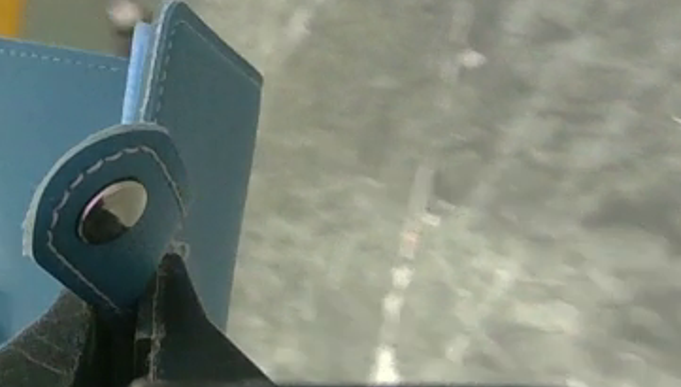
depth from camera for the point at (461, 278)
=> 30 cm
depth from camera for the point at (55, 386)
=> 8 cm
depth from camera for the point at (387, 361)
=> 33 cm
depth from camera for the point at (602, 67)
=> 27 cm
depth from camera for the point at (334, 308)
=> 36 cm
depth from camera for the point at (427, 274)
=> 32 cm
